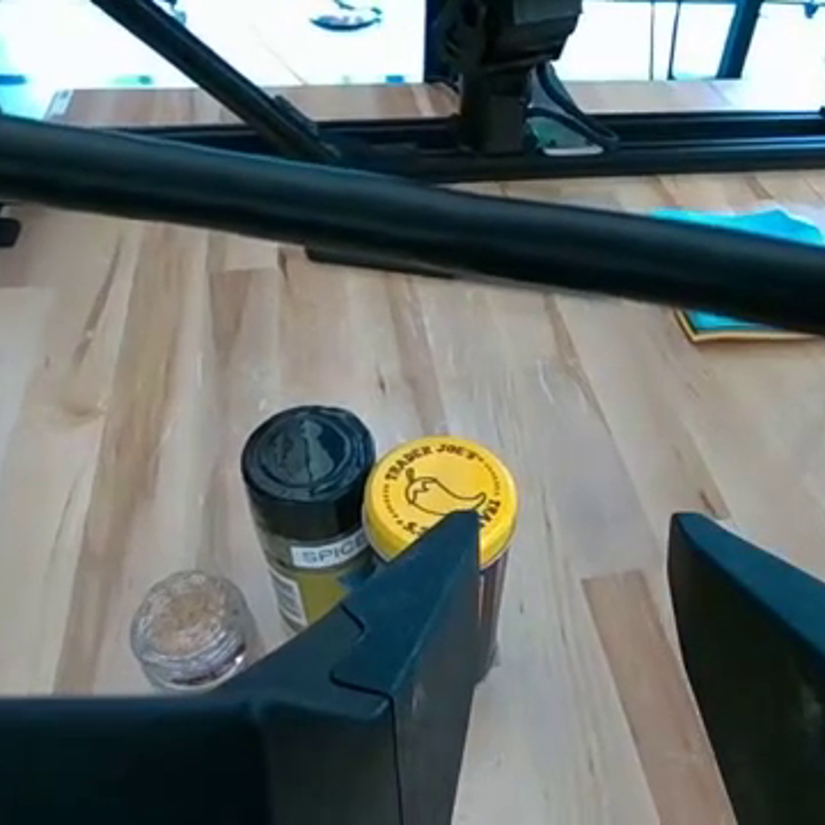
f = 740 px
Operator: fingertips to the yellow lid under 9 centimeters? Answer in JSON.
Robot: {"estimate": false}
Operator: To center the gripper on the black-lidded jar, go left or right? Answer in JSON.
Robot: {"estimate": "left"}
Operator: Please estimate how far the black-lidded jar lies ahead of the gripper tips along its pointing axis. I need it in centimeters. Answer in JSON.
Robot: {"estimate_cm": 13.0}
